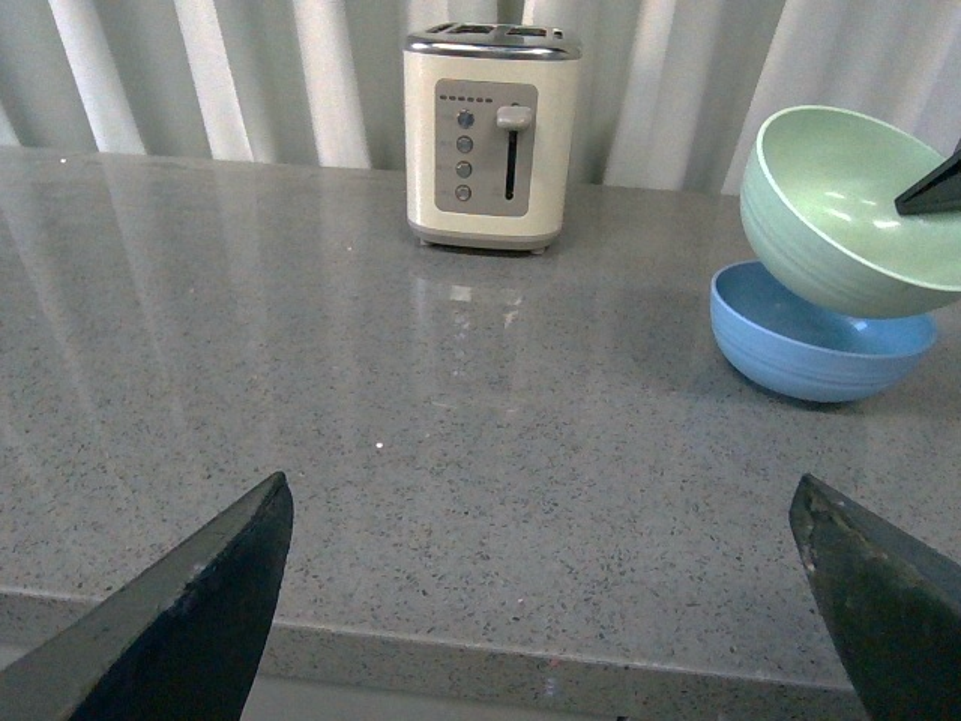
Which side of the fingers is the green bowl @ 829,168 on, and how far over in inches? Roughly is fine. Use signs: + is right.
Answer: 9
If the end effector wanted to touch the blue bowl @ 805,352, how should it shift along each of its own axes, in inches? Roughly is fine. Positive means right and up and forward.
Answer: [7, -4, 9]
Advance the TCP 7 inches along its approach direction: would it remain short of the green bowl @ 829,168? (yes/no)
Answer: yes
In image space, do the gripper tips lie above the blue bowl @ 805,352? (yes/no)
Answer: no
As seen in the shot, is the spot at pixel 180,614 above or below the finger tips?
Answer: below
